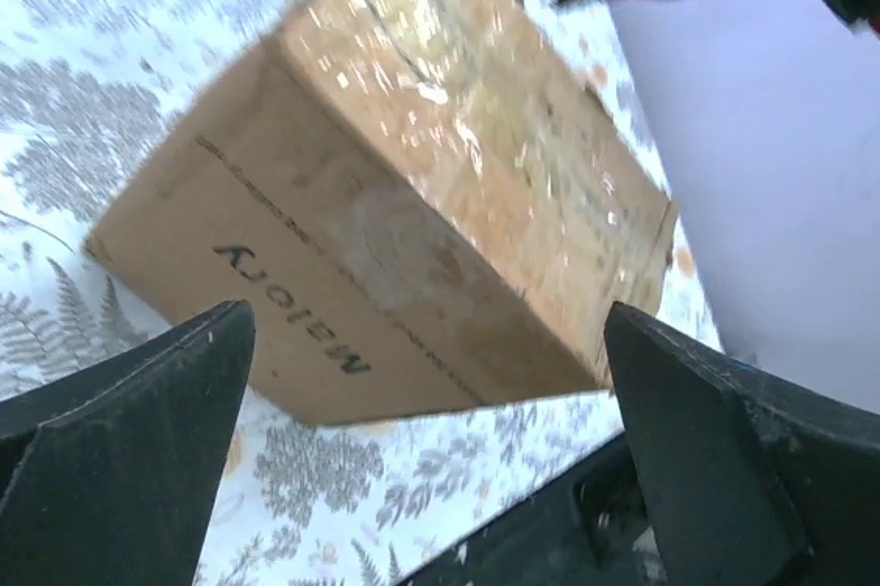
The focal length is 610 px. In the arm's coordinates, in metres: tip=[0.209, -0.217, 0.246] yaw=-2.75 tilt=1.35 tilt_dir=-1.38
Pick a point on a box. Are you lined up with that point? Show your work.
Box: at (428, 212)
Going straight down, the gripper lands at: (140, 410)
Gap right in the picture ≈ 0.011 m
Gap up in the picture ≈ 0.037 m
Picture right, in the arm's axes = (cos(yaw), sin(yaw)) = (cos(-2.75), sin(-2.75)) = (-0.924, -0.382)
Picture up, in the arm's axes = (-sin(yaw), cos(yaw)) = (0.382, -0.924)
Move = gap right * picture right + gap up * picture up = 0.011 * (-0.924, -0.382) + 0.037 * (0.382, -0.924) = (0.004, -0.038) m
Target = tip + move = (0.209, -0.217) + (0.004, -0.038) = (0.213, -0.255) m
Distance to move = sqrt(0.004^2 + (-0.038)^2) = 0.038 m
Lined up (within 0.02 m)? 0.038 >= 0.02, so no
